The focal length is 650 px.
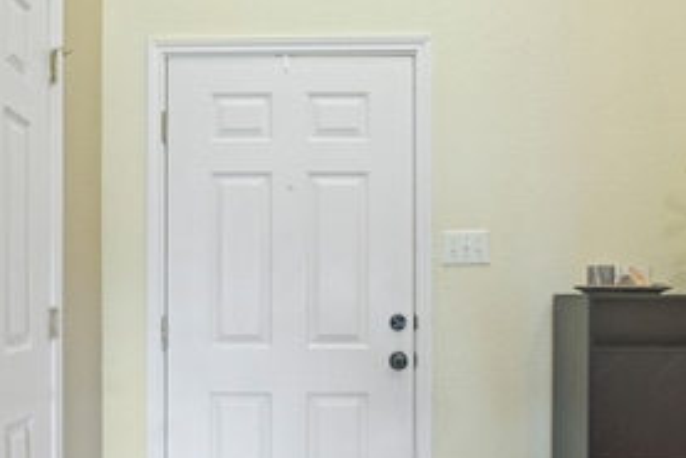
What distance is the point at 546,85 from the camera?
2.49 m

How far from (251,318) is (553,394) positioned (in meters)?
1.10

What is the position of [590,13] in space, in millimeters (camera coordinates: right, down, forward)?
(871, -747, 2535)

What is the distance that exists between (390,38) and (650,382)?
1.44 meters

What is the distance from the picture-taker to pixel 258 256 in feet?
7.63

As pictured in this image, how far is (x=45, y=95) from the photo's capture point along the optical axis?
6.04ft

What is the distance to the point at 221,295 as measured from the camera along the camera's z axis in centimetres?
231

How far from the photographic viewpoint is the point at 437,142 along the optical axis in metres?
2.43

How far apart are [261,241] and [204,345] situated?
16.7 inches

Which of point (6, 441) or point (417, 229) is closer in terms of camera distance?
point (6, 441)

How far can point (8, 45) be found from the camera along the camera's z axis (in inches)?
63.6

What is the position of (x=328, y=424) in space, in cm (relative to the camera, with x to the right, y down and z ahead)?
(-6, 71, 227)

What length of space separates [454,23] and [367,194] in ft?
2.26

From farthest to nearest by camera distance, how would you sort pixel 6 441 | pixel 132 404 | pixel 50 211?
pixel 132 404, pixel 50 211, pixel 6 441

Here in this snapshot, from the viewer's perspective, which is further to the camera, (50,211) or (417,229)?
(417,229)

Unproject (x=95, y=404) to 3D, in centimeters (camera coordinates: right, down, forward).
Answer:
(-86, 62, 215)

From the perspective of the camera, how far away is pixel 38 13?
1.82 m

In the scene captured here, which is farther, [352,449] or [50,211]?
[352,449]

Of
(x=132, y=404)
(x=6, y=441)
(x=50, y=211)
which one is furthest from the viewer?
(x=132, y=404)

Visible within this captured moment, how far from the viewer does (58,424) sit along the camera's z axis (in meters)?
1.77

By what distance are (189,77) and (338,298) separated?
955mm

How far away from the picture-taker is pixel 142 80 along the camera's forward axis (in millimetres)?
2378

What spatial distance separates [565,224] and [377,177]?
0.69 meters
